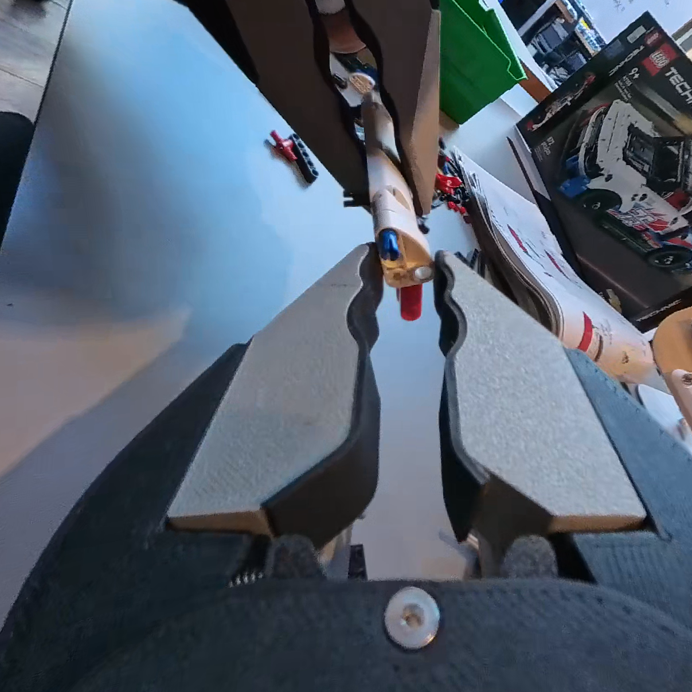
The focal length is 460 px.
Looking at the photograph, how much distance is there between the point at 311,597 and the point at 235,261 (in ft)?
0.72

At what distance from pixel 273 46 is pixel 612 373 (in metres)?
0.44

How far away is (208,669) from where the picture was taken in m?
0.05

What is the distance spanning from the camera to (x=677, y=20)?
2558 mm

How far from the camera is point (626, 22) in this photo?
257.1 cm

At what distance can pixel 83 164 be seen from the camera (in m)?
0.23

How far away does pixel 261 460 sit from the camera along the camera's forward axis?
0.250 feet

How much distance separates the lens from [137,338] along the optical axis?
8.16 inches

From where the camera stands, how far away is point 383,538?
235 mm

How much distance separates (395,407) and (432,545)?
75mm

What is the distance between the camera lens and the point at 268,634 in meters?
0.05

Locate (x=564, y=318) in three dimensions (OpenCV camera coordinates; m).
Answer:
(0.191, -0.025, 0.375)

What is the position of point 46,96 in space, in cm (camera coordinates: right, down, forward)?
(-13.9, -12.0, 23.0)

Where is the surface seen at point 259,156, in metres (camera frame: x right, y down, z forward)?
(-0.054, -0.127, 0.306)

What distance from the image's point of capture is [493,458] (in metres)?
0.07
